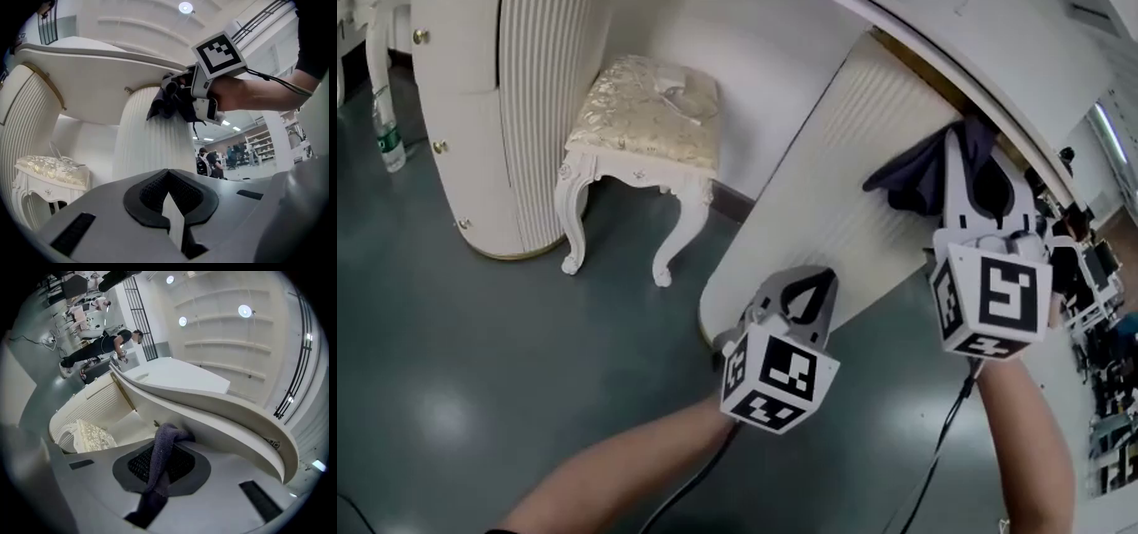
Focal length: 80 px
The camera's distance to the dark cloth at column 164, row 448 comes out to 7.9 cm.
The distance from the camera to point column 141, row 423 exceeds that to point column 183, row 398 by 67.1 cm.
The segment joining point column 158, row 461 and the dark cloth at column 164, row 448 has a length of 1.7 cm.
Looking through the camera, point column 143, row 446 is about 7.8 cm away.
The scene depth at point column 156, row 392 is 14.1 cm.
